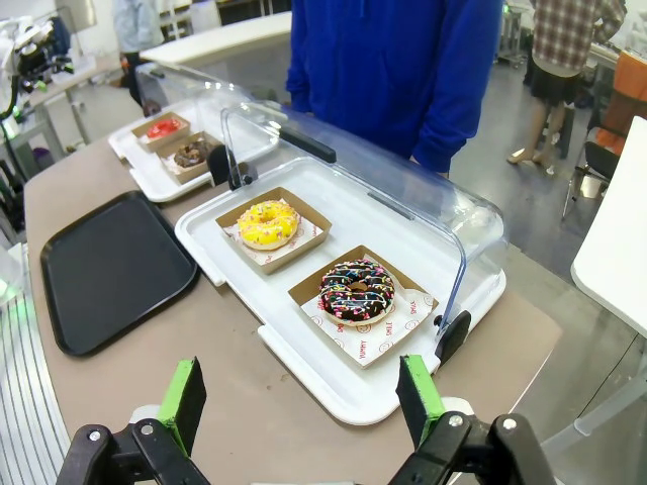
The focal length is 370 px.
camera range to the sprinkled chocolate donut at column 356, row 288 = 443 millimeters.
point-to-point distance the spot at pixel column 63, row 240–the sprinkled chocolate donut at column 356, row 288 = 599 millimeters.
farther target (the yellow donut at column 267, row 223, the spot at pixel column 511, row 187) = The spot at pixel column 511, row 187.
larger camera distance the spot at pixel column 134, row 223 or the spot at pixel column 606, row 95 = The spot at pixel column 606, row 95.
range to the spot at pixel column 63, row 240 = 612 millimeters.
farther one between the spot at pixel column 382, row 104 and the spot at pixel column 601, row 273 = The spot at pixel column 382, row 104.
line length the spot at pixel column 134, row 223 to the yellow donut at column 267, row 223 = 282 millimeters.
